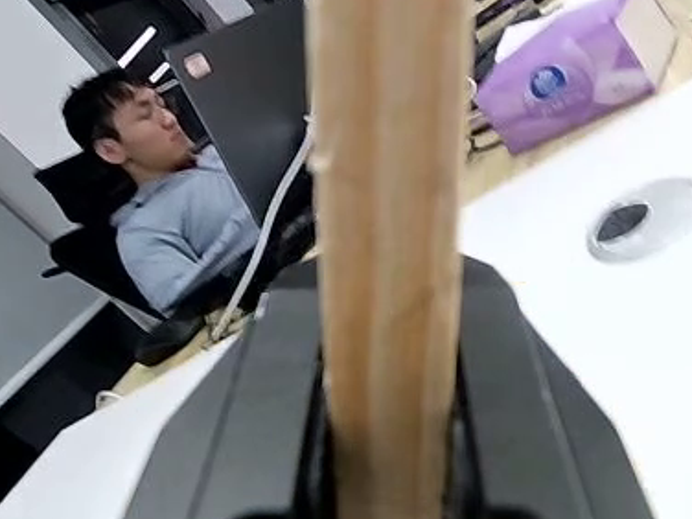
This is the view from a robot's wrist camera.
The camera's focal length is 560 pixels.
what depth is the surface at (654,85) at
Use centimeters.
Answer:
around 34.6 cm
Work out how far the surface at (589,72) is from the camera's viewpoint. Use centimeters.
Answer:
around 35.9 cm
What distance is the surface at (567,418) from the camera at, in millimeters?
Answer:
around 61 mm
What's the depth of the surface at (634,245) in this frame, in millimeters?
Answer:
around 235 mm
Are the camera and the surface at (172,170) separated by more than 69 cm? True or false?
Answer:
true
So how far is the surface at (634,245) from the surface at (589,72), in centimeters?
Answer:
around 17.7 cm
